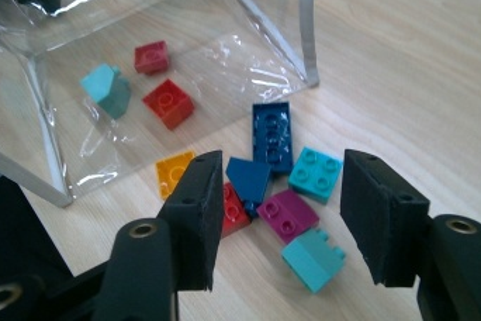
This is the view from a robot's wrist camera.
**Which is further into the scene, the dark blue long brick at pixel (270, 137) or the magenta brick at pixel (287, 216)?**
The dark blue long brick.

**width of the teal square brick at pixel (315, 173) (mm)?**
31 mm.

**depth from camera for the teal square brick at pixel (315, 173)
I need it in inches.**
8.8 in.

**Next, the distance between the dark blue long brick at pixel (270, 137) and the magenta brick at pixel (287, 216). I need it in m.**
0.074 m.

